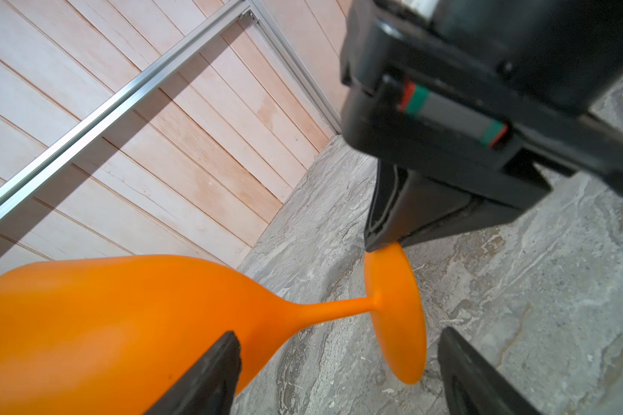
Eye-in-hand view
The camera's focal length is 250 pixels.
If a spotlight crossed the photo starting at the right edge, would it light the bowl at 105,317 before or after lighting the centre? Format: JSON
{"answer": "after"}
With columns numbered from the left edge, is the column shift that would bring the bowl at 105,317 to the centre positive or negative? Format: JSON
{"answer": "positive"}
